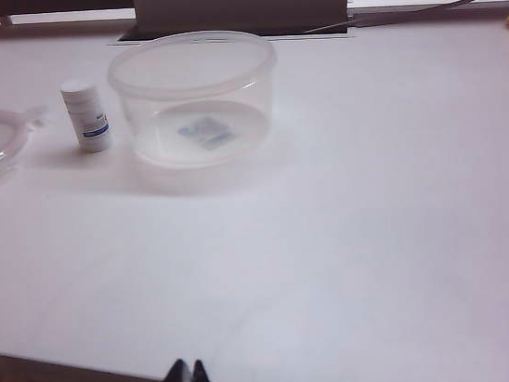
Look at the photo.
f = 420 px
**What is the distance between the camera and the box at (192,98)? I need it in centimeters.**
About 32.5 centimeters.

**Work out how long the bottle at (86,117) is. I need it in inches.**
Estimated 2.7 inches.

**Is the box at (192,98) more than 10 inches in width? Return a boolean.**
false

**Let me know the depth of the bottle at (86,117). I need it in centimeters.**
The depth is 37.7 centimeters.

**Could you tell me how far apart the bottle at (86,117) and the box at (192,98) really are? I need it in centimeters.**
Around 11.1 centimeters.

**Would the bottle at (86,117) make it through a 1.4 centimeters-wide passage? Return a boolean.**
false

